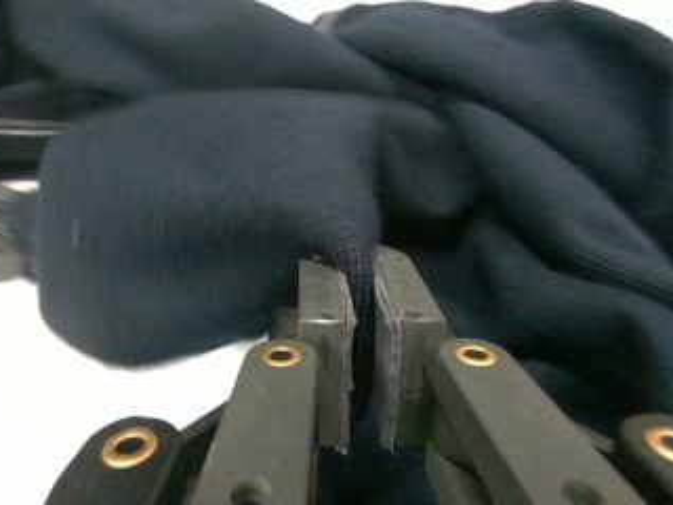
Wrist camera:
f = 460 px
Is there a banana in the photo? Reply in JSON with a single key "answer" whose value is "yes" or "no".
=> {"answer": "no"}
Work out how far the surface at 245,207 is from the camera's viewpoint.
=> 0.101 m
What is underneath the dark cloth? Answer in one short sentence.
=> The dark cloth is on a white surface.
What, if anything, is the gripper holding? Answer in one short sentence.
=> The gripper is holding a fold of navy knit fabric between its fingers.
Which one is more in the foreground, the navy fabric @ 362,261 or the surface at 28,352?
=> The navy fabric @ 362,261
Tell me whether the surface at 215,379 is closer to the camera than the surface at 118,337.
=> No
